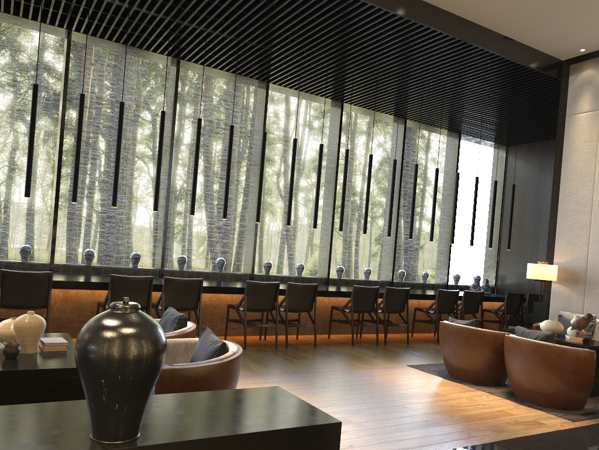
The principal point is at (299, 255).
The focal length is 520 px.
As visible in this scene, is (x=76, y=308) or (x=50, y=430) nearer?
(x=50, y=430)

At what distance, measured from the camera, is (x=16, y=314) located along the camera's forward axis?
5.74m

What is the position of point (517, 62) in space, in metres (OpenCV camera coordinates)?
(2.86, -2.53, 6.80)

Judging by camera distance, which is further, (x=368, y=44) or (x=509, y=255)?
(x=509, y=255)

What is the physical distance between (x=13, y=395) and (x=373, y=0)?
16.5ft

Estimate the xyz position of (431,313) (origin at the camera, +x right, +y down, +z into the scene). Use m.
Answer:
(2.06, 0.89, 8.05)

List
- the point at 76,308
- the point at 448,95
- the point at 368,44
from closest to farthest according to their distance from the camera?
1. the point at 76,308
2. the point at 368,44
3. the point at 448,95

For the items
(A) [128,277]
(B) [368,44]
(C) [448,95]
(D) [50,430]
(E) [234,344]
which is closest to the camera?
(D) [50,430]

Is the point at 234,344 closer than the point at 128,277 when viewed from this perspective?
Yes

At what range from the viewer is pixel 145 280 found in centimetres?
567

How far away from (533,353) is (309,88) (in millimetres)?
5734

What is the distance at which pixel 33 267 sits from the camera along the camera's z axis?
6.94m

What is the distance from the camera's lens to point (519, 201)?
11.2 metres

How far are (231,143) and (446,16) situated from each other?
10.0ft

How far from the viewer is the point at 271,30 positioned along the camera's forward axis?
253 inches

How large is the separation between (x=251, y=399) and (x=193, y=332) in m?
1.56

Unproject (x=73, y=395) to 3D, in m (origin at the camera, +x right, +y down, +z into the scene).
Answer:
(-1.19, 0.74, 2.74)

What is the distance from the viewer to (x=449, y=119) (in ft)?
32.4

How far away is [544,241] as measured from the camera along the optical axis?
10.6 metres

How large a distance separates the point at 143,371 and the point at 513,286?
10.8 meters

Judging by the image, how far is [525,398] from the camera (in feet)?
15.9

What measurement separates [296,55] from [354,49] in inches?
35.5

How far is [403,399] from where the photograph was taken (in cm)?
456
